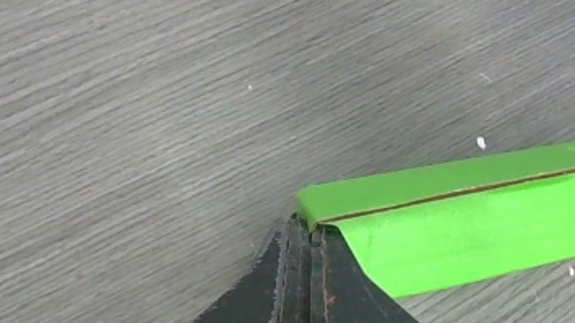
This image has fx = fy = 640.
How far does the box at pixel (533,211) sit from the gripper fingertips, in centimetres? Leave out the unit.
6.1
